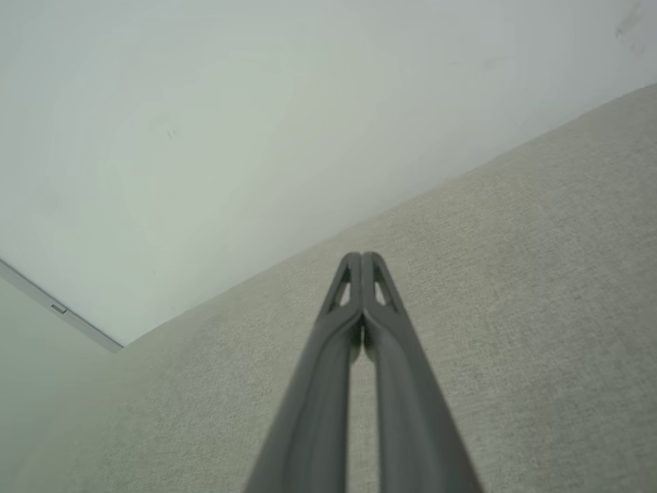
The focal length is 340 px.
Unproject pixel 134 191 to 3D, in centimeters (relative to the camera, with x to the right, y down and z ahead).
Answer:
(-41.2, -11.8, 74.6)

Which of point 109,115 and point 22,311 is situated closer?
point 109,115

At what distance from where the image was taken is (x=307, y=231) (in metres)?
0.74

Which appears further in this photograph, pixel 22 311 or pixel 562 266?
pixel 22 311

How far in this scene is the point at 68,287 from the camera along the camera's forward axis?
0.96 m

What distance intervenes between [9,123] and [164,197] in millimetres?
332

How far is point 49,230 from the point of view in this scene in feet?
2.77

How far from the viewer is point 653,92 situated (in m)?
0.33

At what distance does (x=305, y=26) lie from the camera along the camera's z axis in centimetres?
52.7

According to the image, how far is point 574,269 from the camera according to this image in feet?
0.71

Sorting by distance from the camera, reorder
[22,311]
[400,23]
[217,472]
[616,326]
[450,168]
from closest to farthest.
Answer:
[616,326] → [217,472] → [400,23] → [450,168] → [22,311]

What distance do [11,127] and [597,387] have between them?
39.54 inches

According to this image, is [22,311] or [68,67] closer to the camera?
[68,67]

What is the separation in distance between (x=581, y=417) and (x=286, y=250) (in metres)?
0.67

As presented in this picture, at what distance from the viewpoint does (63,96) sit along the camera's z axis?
0.65 m

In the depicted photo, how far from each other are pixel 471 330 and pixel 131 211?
781 millimetres

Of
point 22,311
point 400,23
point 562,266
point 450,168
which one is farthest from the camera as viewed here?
point 22,311

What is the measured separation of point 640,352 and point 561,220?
0.13m

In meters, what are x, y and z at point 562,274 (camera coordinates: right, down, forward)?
(0.163, 0.019, 0.219)

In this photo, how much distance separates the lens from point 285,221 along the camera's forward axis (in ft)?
2.41

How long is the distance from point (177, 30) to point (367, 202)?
43.7 centimetres

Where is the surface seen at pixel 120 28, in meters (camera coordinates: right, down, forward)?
(-0.347, -0.365, 0.572)

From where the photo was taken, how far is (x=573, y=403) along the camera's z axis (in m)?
0.16
